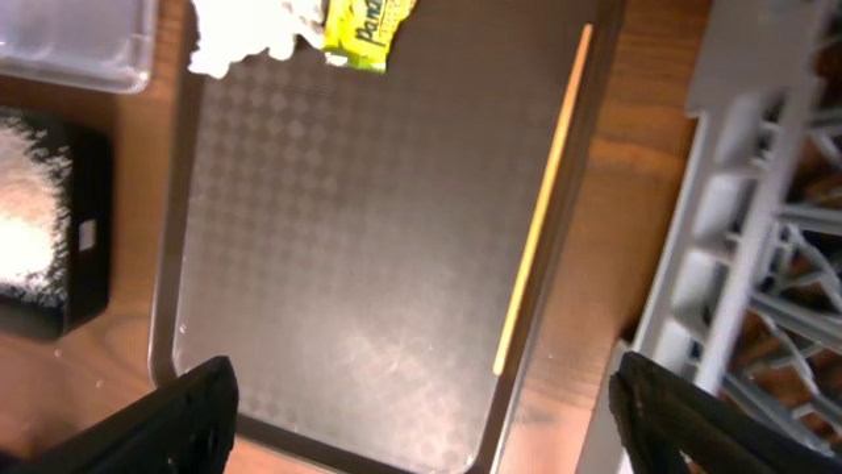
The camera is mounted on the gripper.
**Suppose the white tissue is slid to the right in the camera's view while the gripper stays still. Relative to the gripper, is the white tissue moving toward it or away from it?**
toward it

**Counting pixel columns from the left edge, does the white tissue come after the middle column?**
no

